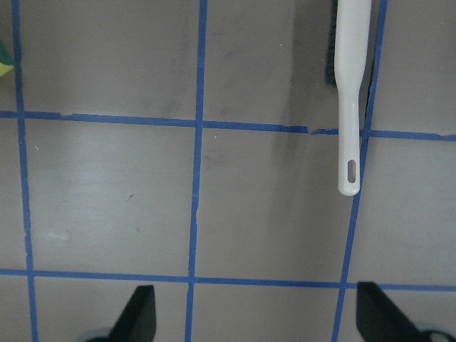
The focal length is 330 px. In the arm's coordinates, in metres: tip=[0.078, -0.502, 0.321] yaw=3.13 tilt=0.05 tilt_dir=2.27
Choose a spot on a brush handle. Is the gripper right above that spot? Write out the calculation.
Brush handle: pixel (353, 12)
Where the gripper would land: (231, 180)
Offset right in the image ≈ 0.142 m
Offset up in the image ≈ 0.206 m
Image right, in the arm's axes = (cos(yaw), sin(yaw)) = (cos(3.13), sin(3.13)) = (-1.000, 0.012)
Image up, in the arm's axes = (-sin(yaw), cos(yaw)) = (-0.012, -1.000)
Move = offset right × image right + offset up × image up = 0.142 × (-1.000, 0.012) + 0.206 × (-0.012, -1.000) = (-0.144, -0.204) m
Target = tip + move = (0.078, -0.502) + (-0.144, -0.204) = (-0.066, -0.706) m
Distance to move = √((-0.144)² + (-0.204)²) = 0.250 m
Lined up (within 0.02 m)? 0.250 ≥ 0.02, so no
